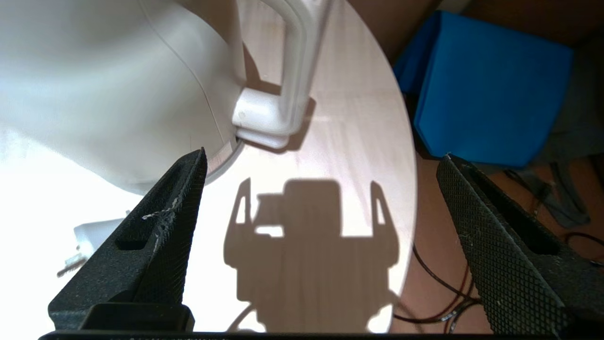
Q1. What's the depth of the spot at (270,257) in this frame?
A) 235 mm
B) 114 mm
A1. A

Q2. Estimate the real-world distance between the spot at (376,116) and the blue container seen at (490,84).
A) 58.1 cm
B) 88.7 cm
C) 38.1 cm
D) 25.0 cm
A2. C

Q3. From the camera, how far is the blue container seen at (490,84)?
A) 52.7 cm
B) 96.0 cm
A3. A

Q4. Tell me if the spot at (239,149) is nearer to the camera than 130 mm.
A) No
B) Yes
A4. A

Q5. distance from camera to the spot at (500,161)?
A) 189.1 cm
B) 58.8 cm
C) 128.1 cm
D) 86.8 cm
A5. B

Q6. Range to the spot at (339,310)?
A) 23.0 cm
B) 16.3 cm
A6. A

